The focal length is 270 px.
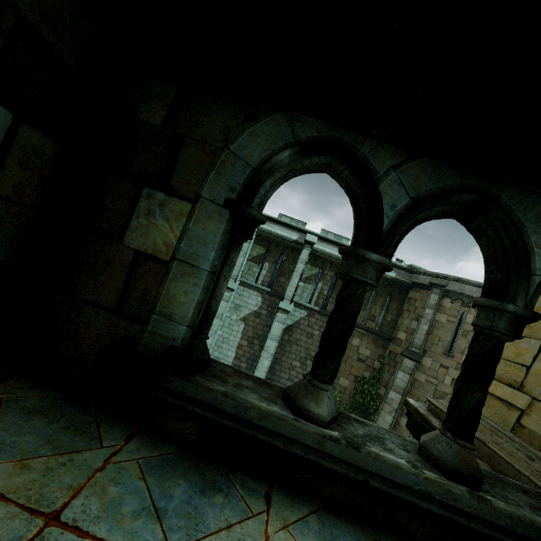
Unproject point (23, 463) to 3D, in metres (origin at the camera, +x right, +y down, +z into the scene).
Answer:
(-1.10, 0.86, 1.21)

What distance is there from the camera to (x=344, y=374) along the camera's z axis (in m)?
16.8

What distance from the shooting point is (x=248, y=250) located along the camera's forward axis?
56.5 ft

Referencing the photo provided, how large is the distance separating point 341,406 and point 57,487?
17.8 meters

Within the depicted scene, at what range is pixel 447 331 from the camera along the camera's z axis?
1491 centimetres

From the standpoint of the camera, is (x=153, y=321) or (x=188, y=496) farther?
(x=153, y=321)

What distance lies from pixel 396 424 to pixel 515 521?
16.1 metres

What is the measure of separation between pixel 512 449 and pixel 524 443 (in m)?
0.15

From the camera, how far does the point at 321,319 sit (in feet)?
56.4

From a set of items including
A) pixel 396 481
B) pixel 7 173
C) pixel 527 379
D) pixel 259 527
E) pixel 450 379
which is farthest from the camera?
pixel 450 379

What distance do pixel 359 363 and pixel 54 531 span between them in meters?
17.7

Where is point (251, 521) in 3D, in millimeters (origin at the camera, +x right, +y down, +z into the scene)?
(-95, 1253, 1353)

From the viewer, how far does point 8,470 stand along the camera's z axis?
1152 millimetres

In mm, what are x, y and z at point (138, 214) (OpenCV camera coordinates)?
(-889, -378, 1817)

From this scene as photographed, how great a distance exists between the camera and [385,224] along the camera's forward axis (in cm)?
173

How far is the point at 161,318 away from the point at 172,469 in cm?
85

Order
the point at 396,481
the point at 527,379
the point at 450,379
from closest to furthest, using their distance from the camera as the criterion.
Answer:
the point at 396,481
the point at 527,379
the point at 450,379

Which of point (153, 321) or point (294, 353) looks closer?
point (153, 321)

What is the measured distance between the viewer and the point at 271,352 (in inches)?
647

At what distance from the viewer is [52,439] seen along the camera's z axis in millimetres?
1384

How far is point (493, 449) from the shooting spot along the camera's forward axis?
3.26 meters

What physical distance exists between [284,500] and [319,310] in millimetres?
15891

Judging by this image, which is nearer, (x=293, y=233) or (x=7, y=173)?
(x=7, y=173)
